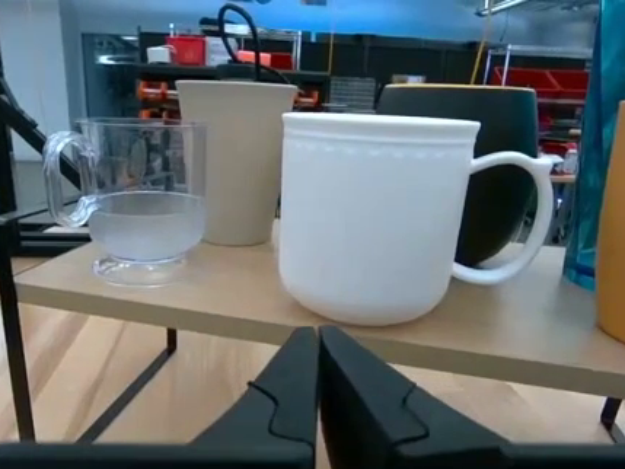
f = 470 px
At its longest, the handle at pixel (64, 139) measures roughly 44 millimetres.
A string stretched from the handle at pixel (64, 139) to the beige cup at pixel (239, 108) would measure 111 millimetres.
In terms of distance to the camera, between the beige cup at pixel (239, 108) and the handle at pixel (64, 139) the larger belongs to the beige cup.
